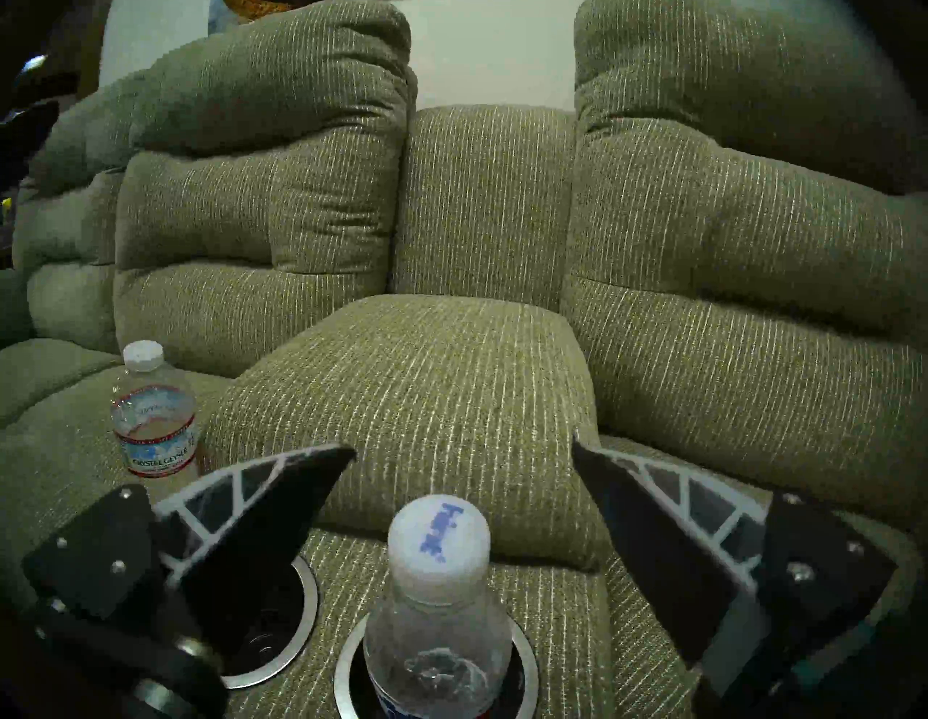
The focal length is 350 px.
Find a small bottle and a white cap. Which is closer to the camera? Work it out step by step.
Small bottle: at (153, 410), depth ≈ 21.4 cm
White cap: at (439, 535), depth ≈ 11.1 cm
Depths: 11.1 < 21.4
Closer to the camera: white cap
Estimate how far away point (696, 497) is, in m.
0.069
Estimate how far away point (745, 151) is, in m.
0.385
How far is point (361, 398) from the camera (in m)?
0.253
